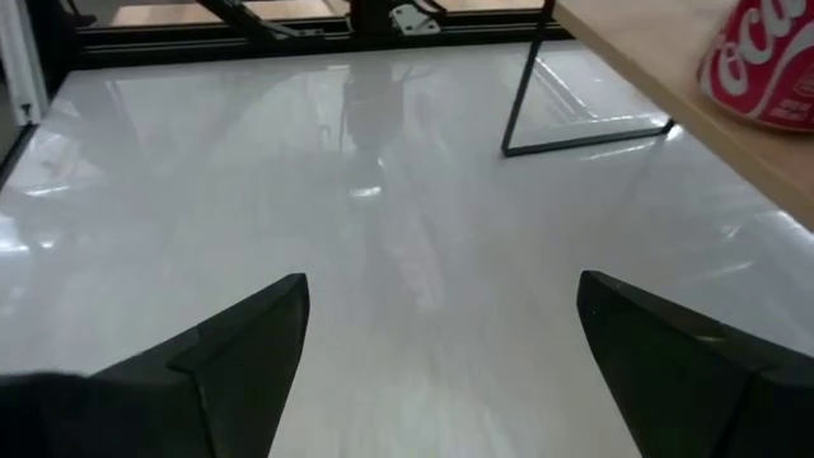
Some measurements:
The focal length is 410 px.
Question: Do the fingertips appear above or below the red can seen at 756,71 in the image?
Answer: The fingertips appear below the red can seen at 756,71 in the image.

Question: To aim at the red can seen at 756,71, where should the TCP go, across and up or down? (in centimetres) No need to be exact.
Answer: Go 15 cm right and 6 cm up.

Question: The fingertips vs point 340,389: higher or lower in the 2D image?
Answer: The fingertips are higher in the 2D image.

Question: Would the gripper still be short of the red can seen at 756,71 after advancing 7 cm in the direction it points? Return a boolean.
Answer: true

